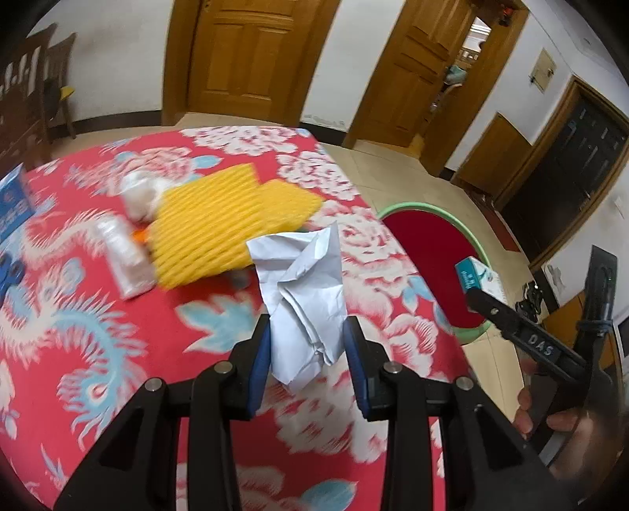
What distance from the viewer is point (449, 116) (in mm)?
1617

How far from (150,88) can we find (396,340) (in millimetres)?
1872

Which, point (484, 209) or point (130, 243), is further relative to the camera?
point (484, 209)

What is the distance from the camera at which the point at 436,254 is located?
43.1 centimetres

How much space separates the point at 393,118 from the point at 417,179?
616 mm

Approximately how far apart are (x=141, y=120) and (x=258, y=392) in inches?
76.63

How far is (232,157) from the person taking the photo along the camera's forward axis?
283 mm

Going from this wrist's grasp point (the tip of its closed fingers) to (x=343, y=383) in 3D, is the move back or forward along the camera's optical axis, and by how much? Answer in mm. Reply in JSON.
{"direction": "forward", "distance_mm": 26}

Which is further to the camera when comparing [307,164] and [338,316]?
[307,164]

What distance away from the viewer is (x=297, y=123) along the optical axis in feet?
4.849

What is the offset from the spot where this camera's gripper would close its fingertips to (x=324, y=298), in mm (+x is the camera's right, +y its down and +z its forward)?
(7, -15, -11)

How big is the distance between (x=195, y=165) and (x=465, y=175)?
7.968ft

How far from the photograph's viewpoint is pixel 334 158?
59.45 inches

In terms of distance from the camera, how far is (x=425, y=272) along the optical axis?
46.8 cm

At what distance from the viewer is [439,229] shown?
399 millimetres

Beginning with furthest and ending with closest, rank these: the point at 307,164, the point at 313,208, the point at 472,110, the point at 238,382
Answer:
1. the point at 472,110
2. the point at 307,164
3. the point at 313,208
4. the point at 238,382

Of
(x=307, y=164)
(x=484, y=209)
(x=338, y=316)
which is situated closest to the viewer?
(x=338, y=316)

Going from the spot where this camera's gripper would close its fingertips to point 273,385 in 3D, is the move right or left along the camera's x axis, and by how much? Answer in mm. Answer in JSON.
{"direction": "left", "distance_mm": 25}

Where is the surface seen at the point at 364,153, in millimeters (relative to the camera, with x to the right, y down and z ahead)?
(406, -824, 1705)

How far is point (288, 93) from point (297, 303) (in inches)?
71.21

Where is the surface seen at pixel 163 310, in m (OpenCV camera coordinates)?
(-0.109, 0.037, 0.151)

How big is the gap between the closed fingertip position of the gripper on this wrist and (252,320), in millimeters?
58

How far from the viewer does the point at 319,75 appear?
119.1 centimetres

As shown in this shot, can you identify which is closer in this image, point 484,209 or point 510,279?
point 510,279

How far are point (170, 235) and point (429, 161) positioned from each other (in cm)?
233.5

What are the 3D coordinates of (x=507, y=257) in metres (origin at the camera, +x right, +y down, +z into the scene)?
(1.639, -0.024, 1.535)

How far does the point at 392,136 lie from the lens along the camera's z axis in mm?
1967
